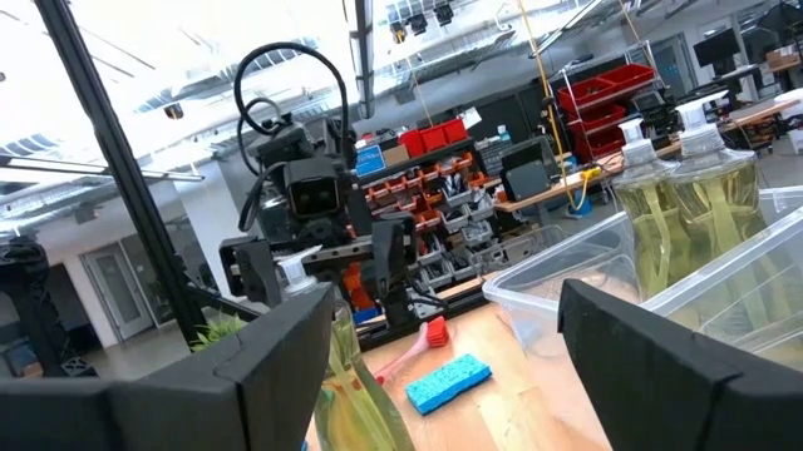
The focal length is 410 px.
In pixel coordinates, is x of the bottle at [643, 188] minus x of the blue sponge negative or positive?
positive
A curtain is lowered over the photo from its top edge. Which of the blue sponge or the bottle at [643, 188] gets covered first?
the bottle
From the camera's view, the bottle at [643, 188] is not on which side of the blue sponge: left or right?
left
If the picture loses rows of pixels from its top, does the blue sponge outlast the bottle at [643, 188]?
yes
